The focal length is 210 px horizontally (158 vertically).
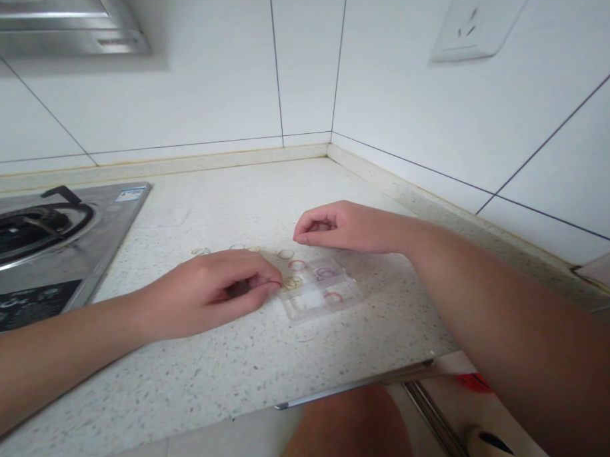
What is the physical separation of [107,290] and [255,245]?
181 millimetres

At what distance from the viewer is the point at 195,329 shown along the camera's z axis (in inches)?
6.22

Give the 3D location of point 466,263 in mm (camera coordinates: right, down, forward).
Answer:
(126, 37, 173)

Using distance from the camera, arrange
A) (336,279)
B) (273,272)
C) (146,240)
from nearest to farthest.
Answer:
(273,272) < (336,279) < (146,240)

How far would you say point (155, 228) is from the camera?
1.050ft

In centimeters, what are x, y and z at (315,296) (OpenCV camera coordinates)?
(1.0, 9.4, 22.0)

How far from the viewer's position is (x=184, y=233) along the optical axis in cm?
30.9

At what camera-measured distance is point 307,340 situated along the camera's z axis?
18.4cm

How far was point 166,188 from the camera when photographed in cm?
44.1

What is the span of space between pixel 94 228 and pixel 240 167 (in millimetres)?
352

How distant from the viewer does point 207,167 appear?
515 mm

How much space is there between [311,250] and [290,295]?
85 mm

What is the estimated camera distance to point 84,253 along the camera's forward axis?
0.875 ft

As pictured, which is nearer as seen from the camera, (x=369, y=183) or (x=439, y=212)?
(x=439, y=212)

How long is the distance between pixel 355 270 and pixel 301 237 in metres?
0.083

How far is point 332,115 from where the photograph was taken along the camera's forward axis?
53.2 cm

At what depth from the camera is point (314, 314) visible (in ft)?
0.668

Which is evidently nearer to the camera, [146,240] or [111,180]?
[146,240]

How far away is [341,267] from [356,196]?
0.208 m

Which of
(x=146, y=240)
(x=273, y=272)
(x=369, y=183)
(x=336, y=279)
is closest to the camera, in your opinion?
(x=273, y=272)

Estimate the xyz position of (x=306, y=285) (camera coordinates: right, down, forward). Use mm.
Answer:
(1, 84, 230)

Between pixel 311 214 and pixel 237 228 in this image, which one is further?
pixel 237 228

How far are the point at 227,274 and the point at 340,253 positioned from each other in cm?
15.3
